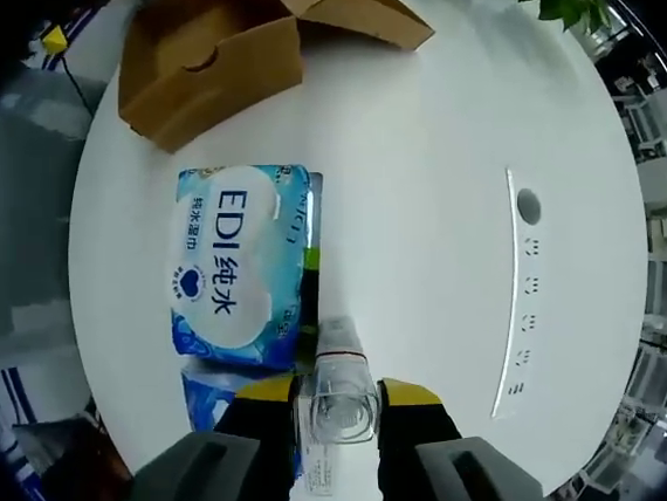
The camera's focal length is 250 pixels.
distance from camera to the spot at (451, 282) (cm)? 20.3 centimetres or so.
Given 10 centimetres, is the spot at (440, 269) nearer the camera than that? No
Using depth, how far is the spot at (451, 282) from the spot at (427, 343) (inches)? Somewhere around 2.3 inches.
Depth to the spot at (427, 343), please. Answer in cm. Depth: 20.1 centimetres.
